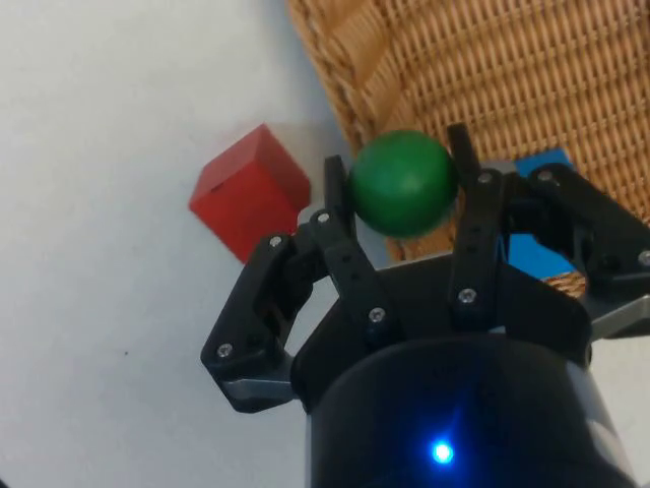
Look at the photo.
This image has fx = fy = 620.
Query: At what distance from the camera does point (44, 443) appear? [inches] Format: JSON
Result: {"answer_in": 21.0}
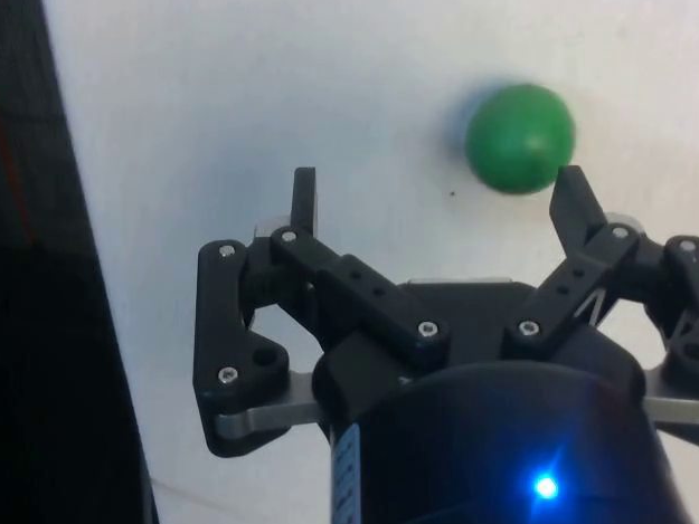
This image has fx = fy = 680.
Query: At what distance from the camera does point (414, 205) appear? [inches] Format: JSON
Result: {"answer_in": 13.2}
